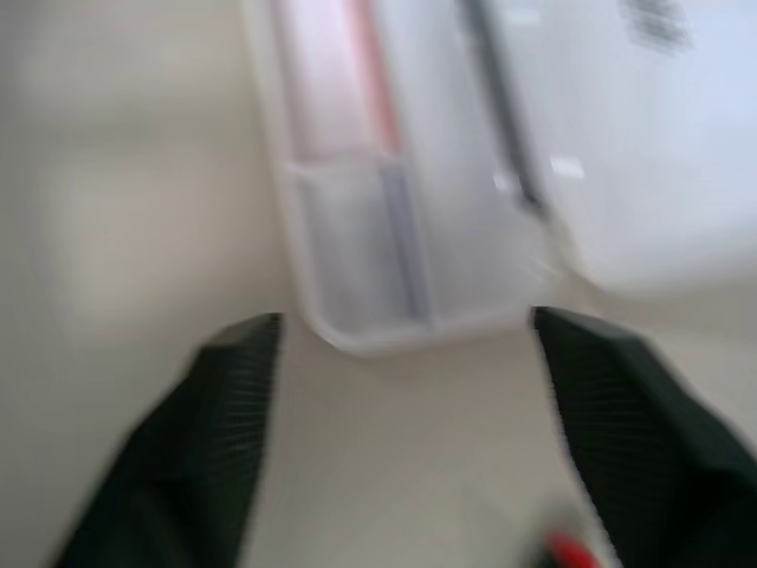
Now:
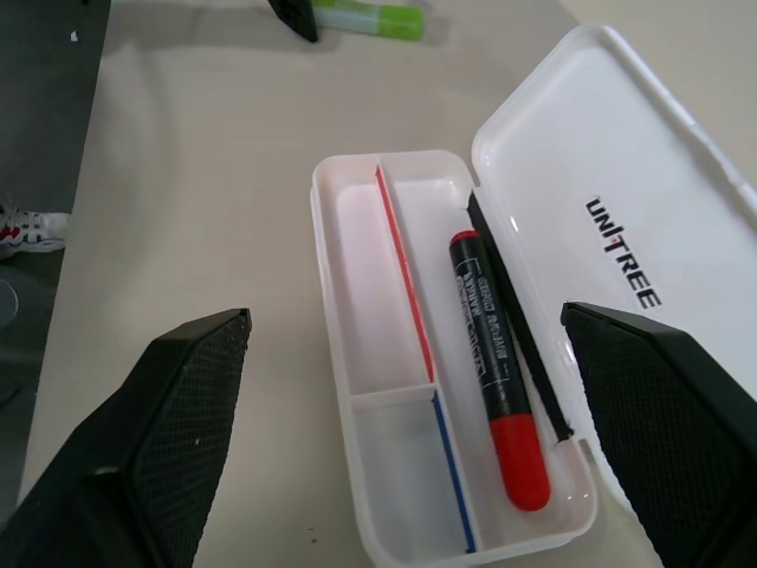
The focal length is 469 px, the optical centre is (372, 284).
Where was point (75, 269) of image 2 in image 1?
out of view
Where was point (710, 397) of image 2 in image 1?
on the gripper
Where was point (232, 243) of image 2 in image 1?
out of view
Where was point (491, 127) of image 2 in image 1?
out of view
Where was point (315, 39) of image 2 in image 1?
out of view
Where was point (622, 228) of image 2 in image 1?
out of view
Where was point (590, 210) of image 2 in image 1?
out of view
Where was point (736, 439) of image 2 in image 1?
on the gripper
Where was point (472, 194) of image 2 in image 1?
out of view
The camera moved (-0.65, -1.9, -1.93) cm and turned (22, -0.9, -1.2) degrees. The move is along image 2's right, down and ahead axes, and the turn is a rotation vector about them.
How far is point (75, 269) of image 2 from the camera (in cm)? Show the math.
In image 1: out of view, so can't triangulate
Depth ≈ 22.6 cm
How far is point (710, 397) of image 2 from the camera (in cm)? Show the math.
In image 1: it moves with the camera, so can't triangulate
Depth ≈ 6.2 cm
